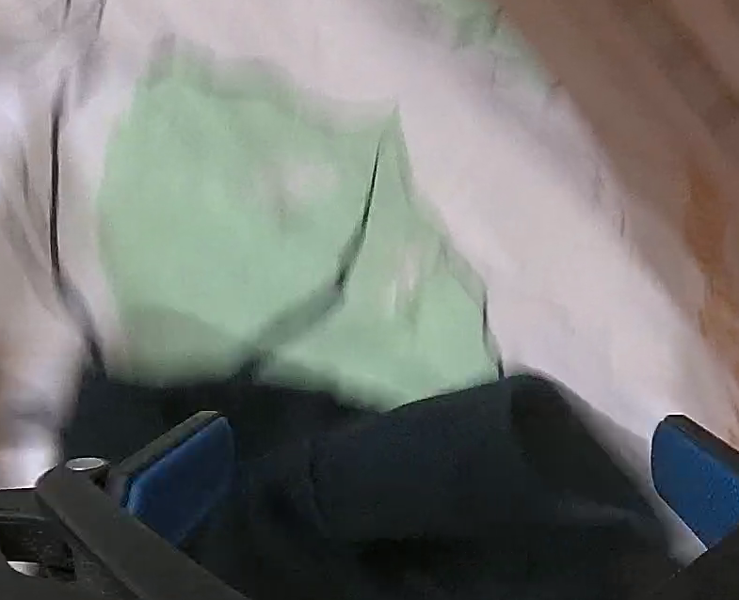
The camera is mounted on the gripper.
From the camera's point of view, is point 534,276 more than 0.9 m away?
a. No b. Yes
a. No
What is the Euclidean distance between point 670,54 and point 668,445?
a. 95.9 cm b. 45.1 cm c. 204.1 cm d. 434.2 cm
a. 95.9 cm
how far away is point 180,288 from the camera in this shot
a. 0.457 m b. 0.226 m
b. 0.226 m
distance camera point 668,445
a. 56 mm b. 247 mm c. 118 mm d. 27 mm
c. 118 mm
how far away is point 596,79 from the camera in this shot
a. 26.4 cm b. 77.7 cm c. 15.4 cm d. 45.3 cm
b. 77.7 cm
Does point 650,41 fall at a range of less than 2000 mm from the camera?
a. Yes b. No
a. Yes
